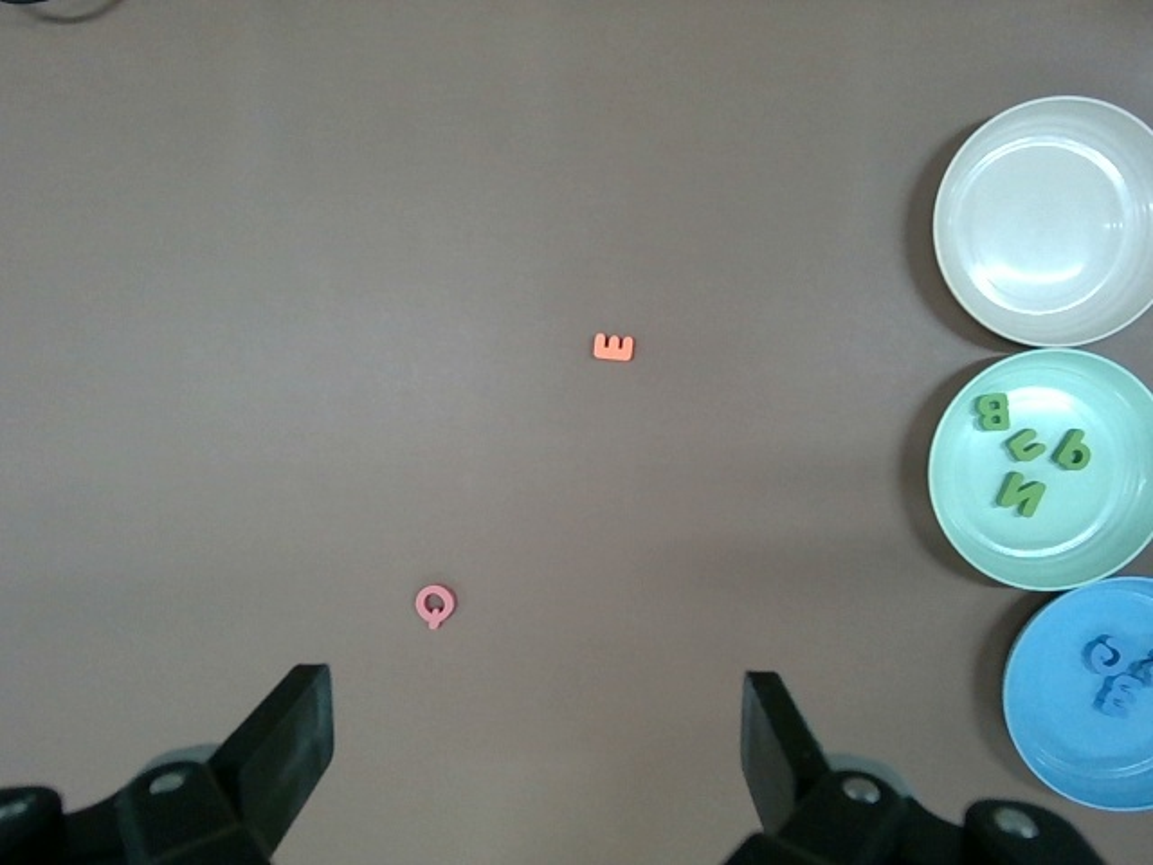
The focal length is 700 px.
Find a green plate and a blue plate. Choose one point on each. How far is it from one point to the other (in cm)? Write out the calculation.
Green plate: pixel (1081, 532), depth ~ 58.3 cm
Blue plate: pixel (1063, 721), depth ~ 58.5 cm
Difference in the image plane ~ 16.1 cm
Depth difference = 58.5 - 58.3 = 0.2 cm
Straight-line distance = sqrt(difference in the image plane**2 + depth difference**2) = sqrt(16.1**2 + 0.2**2) = 16.1 cm
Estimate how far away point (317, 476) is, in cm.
60.9
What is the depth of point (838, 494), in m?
0.59
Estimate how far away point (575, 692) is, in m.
0.61
